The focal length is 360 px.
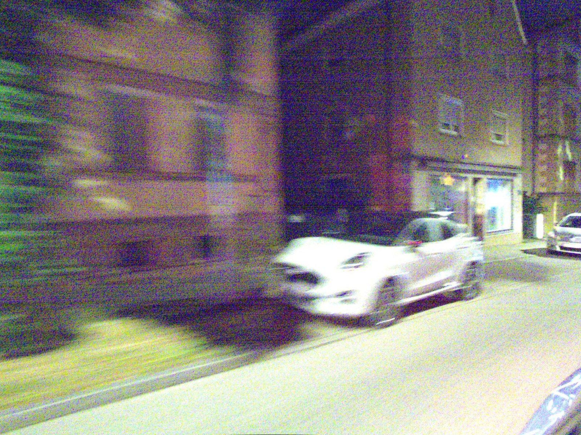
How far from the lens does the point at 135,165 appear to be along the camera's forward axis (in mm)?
6755

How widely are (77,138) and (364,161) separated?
10353mm

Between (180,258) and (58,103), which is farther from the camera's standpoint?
(180,258)

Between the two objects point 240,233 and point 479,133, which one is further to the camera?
point 479,133

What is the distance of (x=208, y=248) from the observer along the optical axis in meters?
7.86

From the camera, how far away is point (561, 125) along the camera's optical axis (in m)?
21.7

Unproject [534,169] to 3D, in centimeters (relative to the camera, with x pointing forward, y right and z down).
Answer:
(2228, 1460, -276)

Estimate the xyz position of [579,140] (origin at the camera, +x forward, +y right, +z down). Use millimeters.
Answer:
(23769, 18304, -4702)

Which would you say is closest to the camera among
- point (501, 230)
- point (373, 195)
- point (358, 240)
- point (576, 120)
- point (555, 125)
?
point (358, 240)

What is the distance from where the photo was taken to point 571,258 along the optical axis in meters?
12.8

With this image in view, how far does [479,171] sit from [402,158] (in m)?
4.72

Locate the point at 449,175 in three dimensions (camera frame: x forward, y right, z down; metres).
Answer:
(14.00, 6.01, -1.54)

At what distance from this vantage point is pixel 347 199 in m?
14.8

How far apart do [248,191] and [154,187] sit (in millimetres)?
2161

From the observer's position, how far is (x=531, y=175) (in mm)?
22422

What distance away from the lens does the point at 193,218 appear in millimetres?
7374

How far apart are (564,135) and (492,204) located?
1021 centimetres

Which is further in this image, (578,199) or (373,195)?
(578,199)

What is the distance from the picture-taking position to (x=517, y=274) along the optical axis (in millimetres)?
9342

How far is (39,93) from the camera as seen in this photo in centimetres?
325

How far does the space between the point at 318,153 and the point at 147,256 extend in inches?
410

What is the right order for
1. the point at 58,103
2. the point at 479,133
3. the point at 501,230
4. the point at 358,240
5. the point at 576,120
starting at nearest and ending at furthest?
the point at 58,103
the point at 358,240
the point at 479,133
the point at 501,230
the point at 576,120

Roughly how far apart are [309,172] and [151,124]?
10.2 m
